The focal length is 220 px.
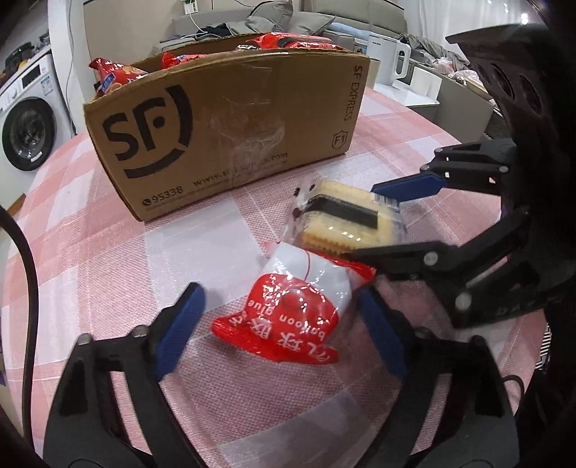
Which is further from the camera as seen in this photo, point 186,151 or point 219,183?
point 219,183

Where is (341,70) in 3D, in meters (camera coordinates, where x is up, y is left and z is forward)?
(0.118, -0.045, 0.134)

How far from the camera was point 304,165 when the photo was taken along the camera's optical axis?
20.1 cm

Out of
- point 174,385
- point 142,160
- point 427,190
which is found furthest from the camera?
point 427,190

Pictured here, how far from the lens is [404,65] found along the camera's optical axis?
662 mm

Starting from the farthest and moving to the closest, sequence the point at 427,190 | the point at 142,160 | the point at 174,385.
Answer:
the point at 427,190 > the point at 142,160 > the point at 174,385

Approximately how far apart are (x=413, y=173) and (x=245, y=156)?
0.595ft

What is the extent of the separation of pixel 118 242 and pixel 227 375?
0.135 m

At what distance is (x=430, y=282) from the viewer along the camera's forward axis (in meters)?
0.086

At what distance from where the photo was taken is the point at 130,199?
132 mm

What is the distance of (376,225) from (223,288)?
107mm

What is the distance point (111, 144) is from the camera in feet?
0.314

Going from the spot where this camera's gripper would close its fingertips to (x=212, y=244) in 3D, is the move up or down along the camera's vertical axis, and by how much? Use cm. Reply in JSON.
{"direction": "up", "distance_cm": 2.1}

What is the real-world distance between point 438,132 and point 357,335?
1.223ft

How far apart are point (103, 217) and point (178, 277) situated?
0.373 feet

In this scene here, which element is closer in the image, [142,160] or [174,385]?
[174,385]

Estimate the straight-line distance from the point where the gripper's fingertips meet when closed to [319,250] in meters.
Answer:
0.031

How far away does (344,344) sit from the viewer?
0.110 meters

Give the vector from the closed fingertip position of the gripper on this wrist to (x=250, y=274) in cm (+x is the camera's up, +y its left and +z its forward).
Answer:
(0.4, 2.0, 0.6)

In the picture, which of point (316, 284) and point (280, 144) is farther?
point (280, 144)

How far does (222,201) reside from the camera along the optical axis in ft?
0.568

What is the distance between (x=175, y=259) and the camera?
5.52 inches

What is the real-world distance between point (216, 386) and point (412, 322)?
4.94 inches

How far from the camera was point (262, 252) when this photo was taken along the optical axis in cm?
14.7

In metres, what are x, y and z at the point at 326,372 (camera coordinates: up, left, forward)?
(-0.081, -0.024, 0.100)

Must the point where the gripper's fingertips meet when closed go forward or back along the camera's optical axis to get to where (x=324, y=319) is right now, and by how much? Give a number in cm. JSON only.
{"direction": "back", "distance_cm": 3.1}

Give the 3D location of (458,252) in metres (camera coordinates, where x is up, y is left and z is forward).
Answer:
(-0.013, -0.083, 0.080)
